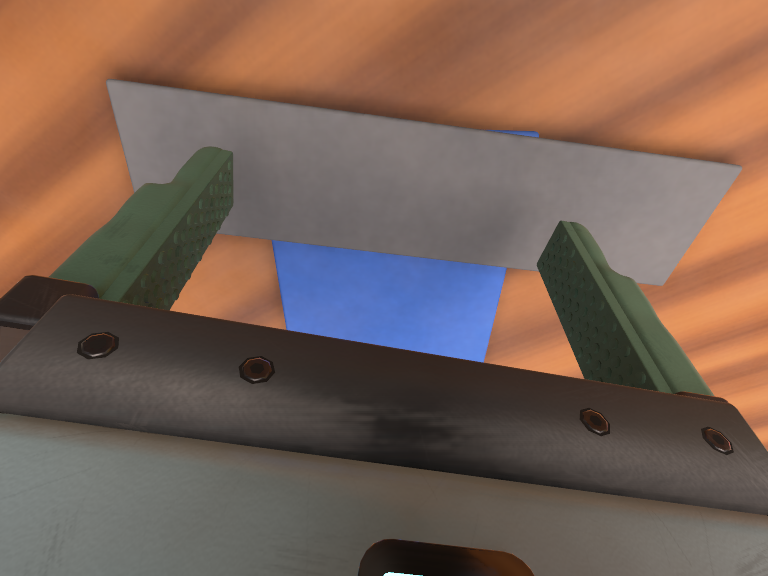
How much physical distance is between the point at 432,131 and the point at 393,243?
5.1 centimetres

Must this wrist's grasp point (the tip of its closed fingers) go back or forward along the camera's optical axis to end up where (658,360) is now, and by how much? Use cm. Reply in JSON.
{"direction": "back", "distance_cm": 5.0}

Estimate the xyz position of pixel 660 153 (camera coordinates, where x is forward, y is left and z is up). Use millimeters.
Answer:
(172, -109, 53)

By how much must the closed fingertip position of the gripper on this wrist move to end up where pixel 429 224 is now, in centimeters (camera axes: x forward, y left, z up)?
(3.6, -1.5, 0.1)

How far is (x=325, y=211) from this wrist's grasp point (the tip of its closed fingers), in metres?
0.04

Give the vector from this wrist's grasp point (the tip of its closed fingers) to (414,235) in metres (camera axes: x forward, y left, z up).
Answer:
(0.040, -0.009, -0.003)

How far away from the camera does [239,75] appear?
0.516 ft

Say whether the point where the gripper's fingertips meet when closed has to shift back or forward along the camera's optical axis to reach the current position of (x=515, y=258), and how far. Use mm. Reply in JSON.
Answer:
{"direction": "forward", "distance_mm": 46}

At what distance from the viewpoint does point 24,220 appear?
0.20 meters

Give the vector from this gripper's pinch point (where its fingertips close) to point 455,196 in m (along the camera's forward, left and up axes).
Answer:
(0.027, -0.025, 0.011)

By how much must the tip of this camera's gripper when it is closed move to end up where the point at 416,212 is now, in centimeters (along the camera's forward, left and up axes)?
(3.2, -0.9, 0.6)

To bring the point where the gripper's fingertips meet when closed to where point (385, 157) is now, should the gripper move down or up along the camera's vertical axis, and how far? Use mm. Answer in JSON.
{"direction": "up", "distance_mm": 24}

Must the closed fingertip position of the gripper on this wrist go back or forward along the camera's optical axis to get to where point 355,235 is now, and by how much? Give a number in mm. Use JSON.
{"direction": "forward", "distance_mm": 40}

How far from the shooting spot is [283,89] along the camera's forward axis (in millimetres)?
160

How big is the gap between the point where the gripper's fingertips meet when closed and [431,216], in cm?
3.7

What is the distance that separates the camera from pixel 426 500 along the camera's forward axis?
50 millimetres

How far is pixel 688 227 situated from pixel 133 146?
0.749ft

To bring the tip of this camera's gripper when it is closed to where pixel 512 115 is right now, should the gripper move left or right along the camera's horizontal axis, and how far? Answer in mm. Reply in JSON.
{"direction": "right", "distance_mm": 44}

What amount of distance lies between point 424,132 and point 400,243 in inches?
1.96

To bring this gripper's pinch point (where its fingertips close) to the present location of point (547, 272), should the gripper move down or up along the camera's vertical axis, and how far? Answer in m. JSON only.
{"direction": "down", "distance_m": 0.021}
